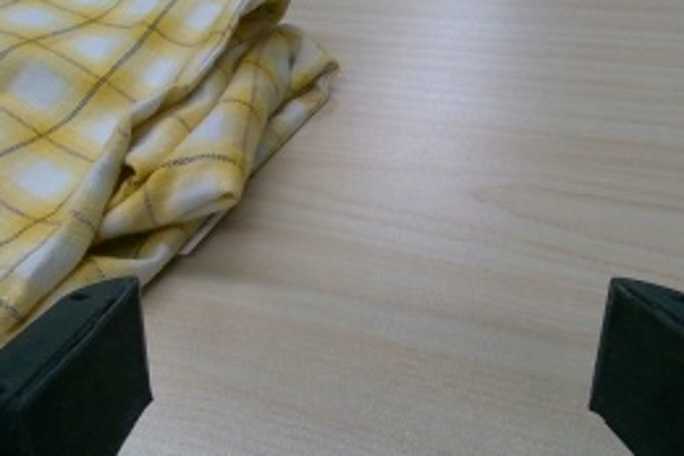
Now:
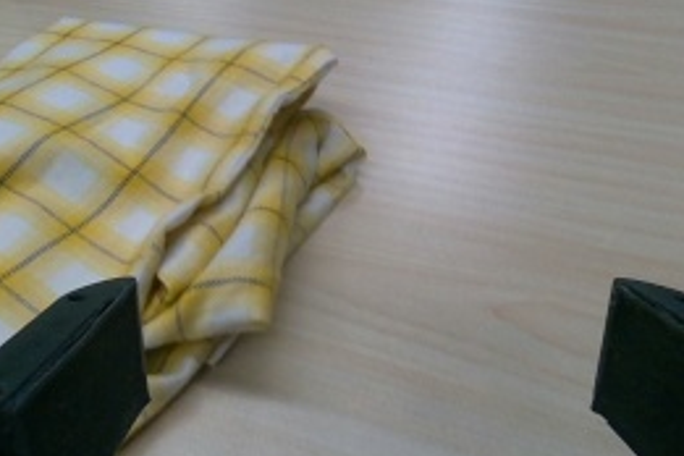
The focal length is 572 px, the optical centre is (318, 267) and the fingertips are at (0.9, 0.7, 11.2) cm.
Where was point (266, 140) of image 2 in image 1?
[235, 42]
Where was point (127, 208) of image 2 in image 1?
[96, 115]
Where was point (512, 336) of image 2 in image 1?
[491, 215]
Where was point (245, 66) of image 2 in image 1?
out of view
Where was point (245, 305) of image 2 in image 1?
[214, 178]
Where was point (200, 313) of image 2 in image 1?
[169, 192]
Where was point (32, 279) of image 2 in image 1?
out of view
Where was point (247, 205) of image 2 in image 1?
[217, 100]
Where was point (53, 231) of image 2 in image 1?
[21, 136]
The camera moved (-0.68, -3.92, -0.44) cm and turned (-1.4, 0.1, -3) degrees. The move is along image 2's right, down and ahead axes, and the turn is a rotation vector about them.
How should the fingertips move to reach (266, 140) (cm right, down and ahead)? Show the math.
Match in image 1: (235, 42)
Lens distortion: small
Without the rotation = (235, 42) rotated by (1.4, -0.1, 3) degrees = (246, 22)
Disparity in y = 22 − 140 = -118 px
Pixels from centre = 22 − 267 = -245 px
Depth = (focal length × move down − pixels from centre × move ahead) ÷ disparity = (572 × (-3.92) − (-245) × (-0.44)) ÷ (-118) = (-2242.24 − 107.8) ÷ (-118) = -2350.04 ÷ (-118) = 19.9 cm
Right of the camera = (x − centre x) × depth ÷ focal length = (266 − 318) × 19.9 ÷ 572 = -1.8 cm
Down from the camera = (y − centre y) × depth ÷ focal length = (140 − 267) × 19.9 ÷ 572 = -4.4 cm
From the fingertips = (right, down, depth) − fingertips = (-1.8, -4.4, 19.9) − (0.9, 0.7, 11.2) = (-2.7, -5.1, 8.7) cm
Between the fingers? no
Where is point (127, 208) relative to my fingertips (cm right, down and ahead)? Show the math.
Match in image 1: (96, 115)
Lens distortion: small
Without the rotation = (96, 115) rotated by (1.4, -0.1, 3) degrees = (102, 88)
Disparity in y = 88 − 208 = -120 px
Pixels from centre = 88 − 267 = -179 px
Depth = (focal length × move down − pixels from centre × move ahead) ÷ disparity = (572 × (-3.92) − (-179) × (-0.44)) ÷ (-120) = (-2242.24 − 78.76) ÷ (-120) = -2321 ÷ (-120) = 19.3 cm
Right of the camera = (x − centre x) × depth ÷ focal length = (127 − 318) × 19.3 ÷ 572 = -6.4 cm
Down from the camera = (y − centre y) × depth ÷ focal length = (208 − 267) × 19.3 ÷ 572 = -2.0 cm
From the fingertips = (right, down, depth) − fingertips = (-6.4, -2.0, 19.3) − (0.9, 0.7, 11.2) = (-7.3, -2.7, 8.1) cm
Between the fingers? no
